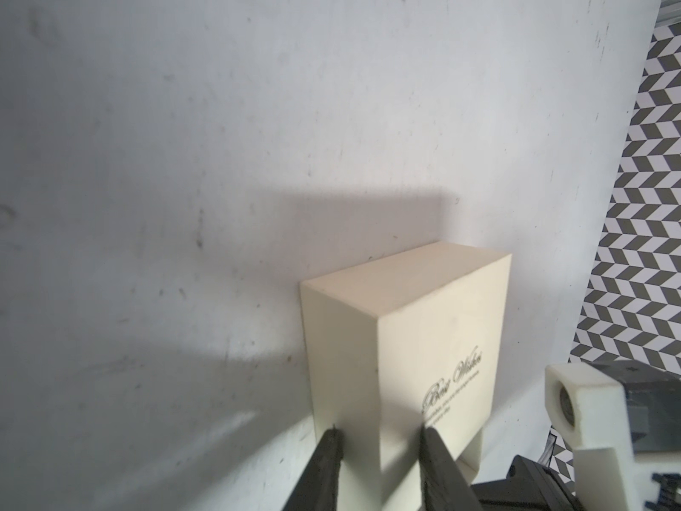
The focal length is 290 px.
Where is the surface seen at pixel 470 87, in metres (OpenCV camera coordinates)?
(0.061, -0.073, 0.133)

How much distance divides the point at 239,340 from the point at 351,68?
8.2 centimetres

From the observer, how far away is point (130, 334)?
6.5cm

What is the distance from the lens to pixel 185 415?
7.6cm

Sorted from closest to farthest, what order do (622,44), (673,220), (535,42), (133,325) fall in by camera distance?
(133,325) < (535,42) < (622,44) < (673,220)

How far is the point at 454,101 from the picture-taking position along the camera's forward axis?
12.6 centimetres

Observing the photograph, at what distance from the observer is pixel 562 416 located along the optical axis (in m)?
0.136

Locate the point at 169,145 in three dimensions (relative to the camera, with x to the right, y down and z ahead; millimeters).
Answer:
(-36, -22, 64)

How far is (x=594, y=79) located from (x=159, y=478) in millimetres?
404

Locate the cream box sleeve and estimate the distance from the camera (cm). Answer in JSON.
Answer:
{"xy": [430, 337], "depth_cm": 8.1}

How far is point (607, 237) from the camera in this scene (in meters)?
0.504

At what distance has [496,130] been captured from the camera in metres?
0.157

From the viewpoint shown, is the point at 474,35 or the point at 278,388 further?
the point at 474,35

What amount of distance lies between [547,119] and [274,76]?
221mm

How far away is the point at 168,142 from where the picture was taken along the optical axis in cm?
6.4

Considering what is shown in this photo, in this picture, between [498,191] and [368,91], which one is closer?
[368,91]

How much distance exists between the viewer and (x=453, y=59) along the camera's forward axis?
0.121 meters
